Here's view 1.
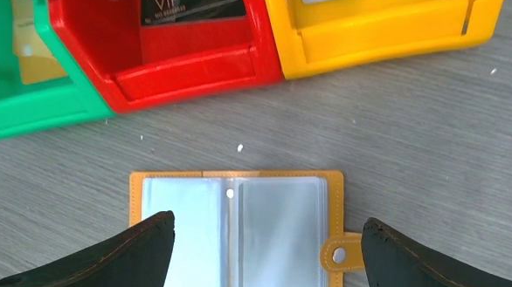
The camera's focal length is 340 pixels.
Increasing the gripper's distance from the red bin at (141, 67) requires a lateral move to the right.
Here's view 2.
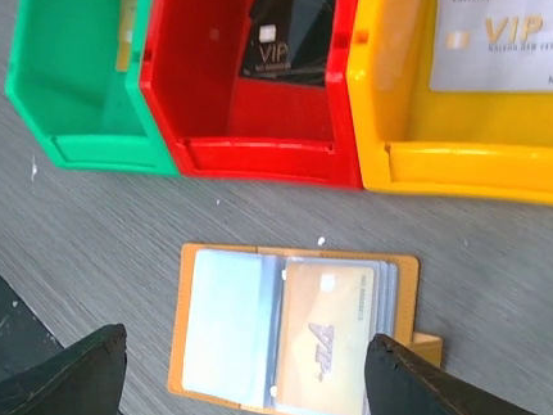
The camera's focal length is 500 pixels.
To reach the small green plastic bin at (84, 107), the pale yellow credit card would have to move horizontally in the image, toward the left.
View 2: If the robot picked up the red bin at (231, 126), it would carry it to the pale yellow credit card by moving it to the right in the frame.
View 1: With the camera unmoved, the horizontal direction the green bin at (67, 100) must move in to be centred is right.
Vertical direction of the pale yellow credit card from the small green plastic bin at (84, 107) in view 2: down
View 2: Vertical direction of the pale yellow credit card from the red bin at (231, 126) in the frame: down
